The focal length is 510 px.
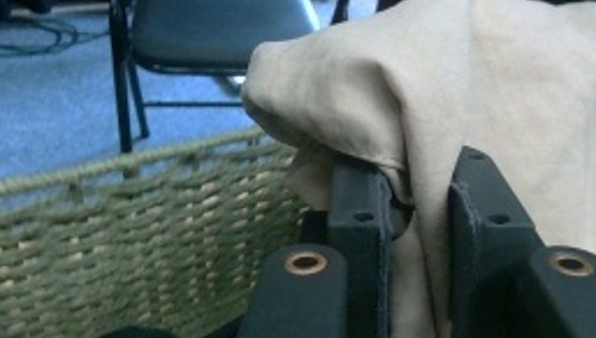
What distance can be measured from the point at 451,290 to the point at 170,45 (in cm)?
91.0

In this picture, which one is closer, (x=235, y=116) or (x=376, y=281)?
(x=376, y=281)

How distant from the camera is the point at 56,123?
1.44 m

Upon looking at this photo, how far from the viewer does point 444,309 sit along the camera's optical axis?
8.7cm

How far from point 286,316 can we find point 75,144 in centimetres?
143.9

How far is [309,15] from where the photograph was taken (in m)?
1.10

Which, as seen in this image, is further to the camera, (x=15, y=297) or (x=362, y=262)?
(x=15, y=297)

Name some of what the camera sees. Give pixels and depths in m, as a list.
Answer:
- garment [567, 123]: 0.139 m

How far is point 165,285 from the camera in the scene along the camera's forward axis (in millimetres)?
268

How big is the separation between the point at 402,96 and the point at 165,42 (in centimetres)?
90.2

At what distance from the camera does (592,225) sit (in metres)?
0.14

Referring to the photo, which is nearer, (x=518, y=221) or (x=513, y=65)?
(x=518, y=221)

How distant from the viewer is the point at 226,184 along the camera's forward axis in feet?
0.82

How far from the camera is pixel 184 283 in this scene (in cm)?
27.4

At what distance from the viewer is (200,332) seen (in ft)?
0.95

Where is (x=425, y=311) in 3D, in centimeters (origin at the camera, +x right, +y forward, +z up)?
(2.3, 8.8, -2.6)

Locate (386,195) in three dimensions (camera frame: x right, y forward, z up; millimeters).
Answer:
(16, 87, -5)

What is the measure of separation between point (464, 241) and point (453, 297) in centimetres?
1.2
